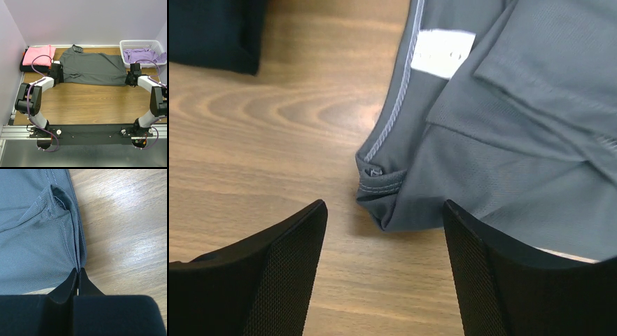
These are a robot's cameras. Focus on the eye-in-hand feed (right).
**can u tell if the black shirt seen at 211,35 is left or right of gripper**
My answer: left.

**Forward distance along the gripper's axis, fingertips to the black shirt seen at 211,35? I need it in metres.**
Around 0.046 metres to go.

